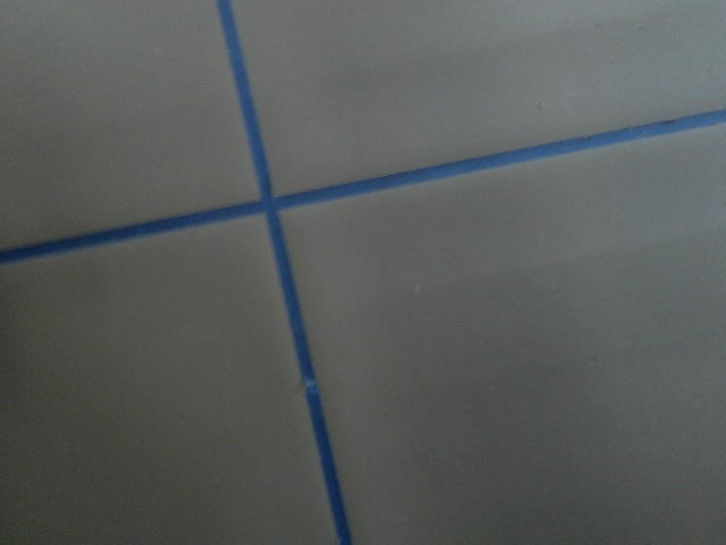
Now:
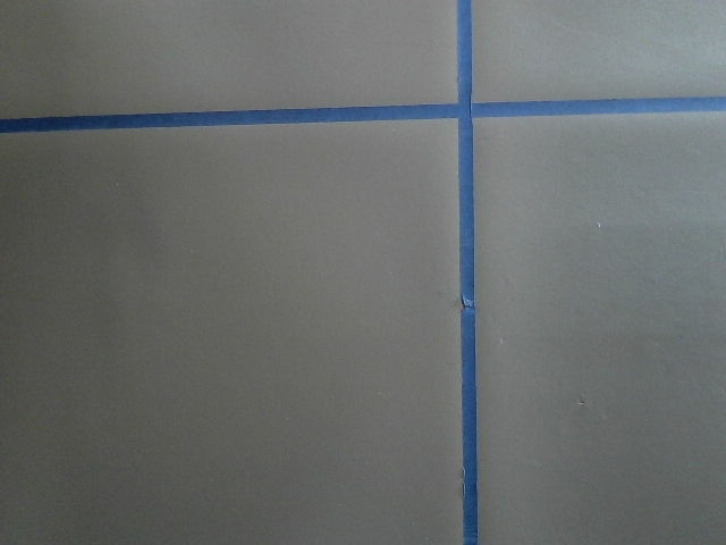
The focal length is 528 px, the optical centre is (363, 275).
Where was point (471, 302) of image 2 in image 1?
[313, 383]
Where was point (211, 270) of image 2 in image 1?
[53, 401]
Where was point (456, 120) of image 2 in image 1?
[263, 216]
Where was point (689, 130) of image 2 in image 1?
[483, 185]
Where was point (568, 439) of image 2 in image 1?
[428, 492]
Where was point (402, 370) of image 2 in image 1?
[260, 461]
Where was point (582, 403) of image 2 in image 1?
[434, 456]
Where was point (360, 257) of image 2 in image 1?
[198, 360]
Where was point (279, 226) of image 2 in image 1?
[113, 345]
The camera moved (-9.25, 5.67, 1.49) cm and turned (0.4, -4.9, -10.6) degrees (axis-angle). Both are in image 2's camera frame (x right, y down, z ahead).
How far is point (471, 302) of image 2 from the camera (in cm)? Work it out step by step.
Match in image 1: (313, 383)
Lens distortion: small
Corrected for the turn = (313, 383) rotated by (-0.4, 4.9, 10.6) degrees = (339, 379)
Shift in x = 339 - 471 = -132 px
Pixels from centre = 339 - 363 = -24 px
Depth = (focal length * move right - pixels from centre * move ahead) / shift = (528 * (-9.25) - (-24) * 1.49) / (-132) = (-4884 - (-35.76)) / (-132) = -4848.24 / (-132) = 36.7 cm
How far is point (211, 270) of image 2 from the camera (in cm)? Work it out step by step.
Match in image 1: (53, 401)
Lens distortion: small
Corrected for the turn = (53, 401) rotated by (-0.4, 4.9, 10.6) degrees = (93, 346)
Shift in x = 93 - 211 = -118 px
Pixels from centre = 93 - 363 = -270 px
Depth = (focal length * move right - pixels from centre * move ahead) / shift = (528 * (-9.25) - (-270) * 1.49) / (-118) = (-4884 - (-402.3)) / (-118) = -4481.7 / (-118) = 38.0 cm
